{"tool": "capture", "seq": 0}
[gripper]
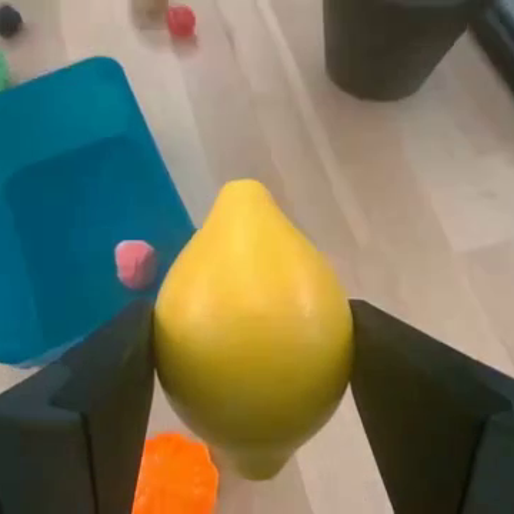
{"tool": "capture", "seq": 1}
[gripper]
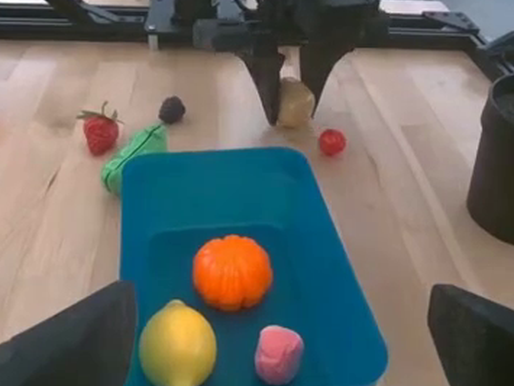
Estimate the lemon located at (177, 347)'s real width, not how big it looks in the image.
44 mm
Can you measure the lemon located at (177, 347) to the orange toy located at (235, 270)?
68 mm
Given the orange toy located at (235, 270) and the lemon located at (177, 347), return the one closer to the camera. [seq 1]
the lemon
